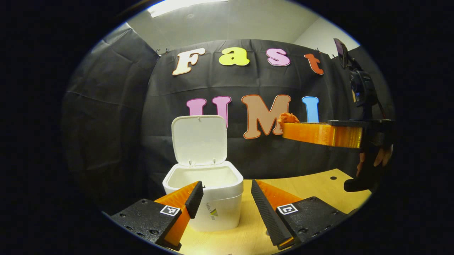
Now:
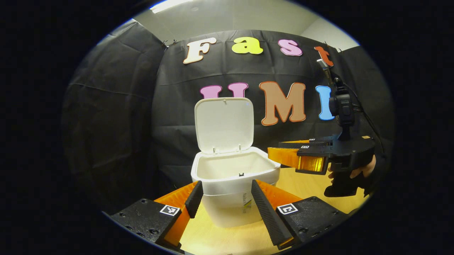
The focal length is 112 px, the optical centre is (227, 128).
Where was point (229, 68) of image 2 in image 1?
[214, 81]
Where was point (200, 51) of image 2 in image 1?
[189, 62]
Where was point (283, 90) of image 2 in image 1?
[266, 103]
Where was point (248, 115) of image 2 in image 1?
[221, 132]
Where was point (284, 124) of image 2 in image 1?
[267, 137]
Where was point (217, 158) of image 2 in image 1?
[193, 169]
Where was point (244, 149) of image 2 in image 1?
[218, 163]
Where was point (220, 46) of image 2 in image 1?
[207, 58]
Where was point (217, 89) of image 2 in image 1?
[201, 103]
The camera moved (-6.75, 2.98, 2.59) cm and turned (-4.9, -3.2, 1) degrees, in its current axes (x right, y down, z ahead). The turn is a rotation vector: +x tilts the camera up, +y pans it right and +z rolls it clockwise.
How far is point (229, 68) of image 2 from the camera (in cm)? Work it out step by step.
In image 1: (214, 81)
Lens distortion: too large to triangulate
Depth ≈ 64.2 cm
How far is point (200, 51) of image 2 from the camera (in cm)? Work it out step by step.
In image 1: (189, 62)
Lens distortion: too large to triangulate
Depth ≈ 65.9 cm
